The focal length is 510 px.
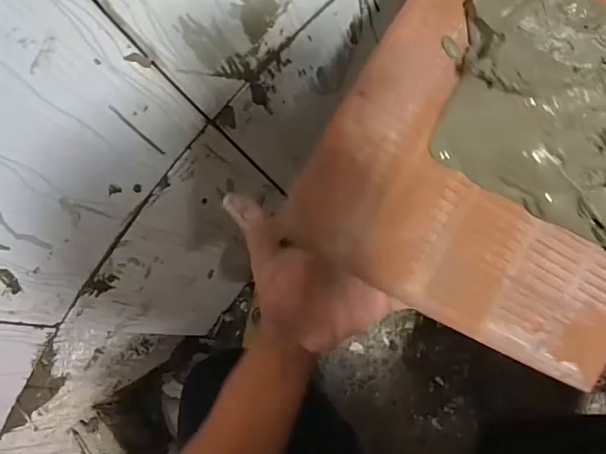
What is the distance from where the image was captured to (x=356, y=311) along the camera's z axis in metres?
0.36

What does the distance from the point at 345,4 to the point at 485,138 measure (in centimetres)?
24.8

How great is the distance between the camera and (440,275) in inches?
12.24

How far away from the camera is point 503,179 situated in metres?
0.29

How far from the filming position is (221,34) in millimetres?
385

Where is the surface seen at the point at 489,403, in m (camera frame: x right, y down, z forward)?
(0.257, 0.259, 0.662)

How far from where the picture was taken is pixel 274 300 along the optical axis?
35.4 cm

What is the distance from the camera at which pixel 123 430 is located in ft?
2.37

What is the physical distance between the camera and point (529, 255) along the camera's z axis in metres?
0.31

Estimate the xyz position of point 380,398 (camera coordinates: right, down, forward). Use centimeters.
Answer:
(10.4, 25.0, 70.4)

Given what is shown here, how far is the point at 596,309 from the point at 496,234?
93mm

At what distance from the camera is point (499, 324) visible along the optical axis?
30.9 cm

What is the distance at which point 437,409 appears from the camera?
67.5 centimetres

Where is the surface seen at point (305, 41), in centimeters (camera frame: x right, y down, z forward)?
(-0.5, -18.1, 47.8)
